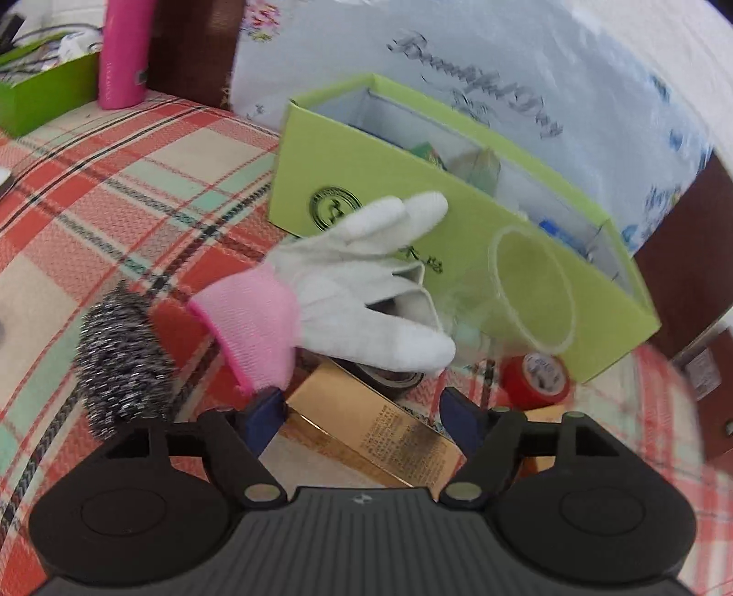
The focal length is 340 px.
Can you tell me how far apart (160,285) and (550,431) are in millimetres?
196

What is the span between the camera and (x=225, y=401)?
15.0 centimetres

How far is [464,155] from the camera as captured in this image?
284 millimetres

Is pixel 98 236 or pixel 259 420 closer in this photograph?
pixel 259 420

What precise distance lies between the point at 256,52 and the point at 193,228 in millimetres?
217

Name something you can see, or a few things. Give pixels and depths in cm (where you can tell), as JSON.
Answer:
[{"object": "steel wool scrubber", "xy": [124, 362], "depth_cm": 10.9}, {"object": "dark tape roll", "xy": [390, 378], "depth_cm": 16.7}, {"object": "pink bottle", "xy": [124, 51]}, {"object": "pink cuff", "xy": [258, 324], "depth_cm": 15.8}, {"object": "gold box", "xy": [371, 436], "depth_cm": 14.1}, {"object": "red tape roll", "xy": [536, 381], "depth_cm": 19.6}]

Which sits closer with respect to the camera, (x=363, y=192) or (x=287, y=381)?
(x=287, y=381)

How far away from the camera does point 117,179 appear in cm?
20.0

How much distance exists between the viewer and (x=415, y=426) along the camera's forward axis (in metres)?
0.15

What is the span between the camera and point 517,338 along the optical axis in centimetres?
13.7

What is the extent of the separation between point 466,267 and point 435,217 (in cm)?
4.3

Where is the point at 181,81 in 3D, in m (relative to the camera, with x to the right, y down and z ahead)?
(-0.220, -0.279, 0.302)

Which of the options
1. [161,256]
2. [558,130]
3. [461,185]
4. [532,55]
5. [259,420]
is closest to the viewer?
[259,420]

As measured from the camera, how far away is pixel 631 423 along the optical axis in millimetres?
236

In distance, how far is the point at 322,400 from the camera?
14.4 centimetres

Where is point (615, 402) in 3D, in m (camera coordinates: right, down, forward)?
(0.235, 0.085, 0.243)

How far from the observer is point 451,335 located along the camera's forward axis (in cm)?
18.1

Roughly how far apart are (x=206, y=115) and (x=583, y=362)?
1.379 ft
